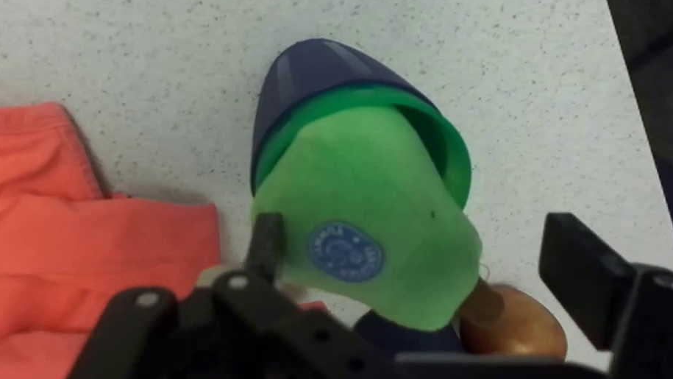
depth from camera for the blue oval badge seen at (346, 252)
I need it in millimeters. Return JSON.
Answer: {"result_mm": 162}
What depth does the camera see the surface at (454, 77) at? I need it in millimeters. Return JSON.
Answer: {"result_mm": 281}
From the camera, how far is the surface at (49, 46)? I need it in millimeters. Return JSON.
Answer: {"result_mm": 228}
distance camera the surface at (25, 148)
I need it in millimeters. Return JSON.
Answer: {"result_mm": 229}
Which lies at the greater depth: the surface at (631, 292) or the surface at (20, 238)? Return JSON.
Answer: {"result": "surface at (20, 238)"}
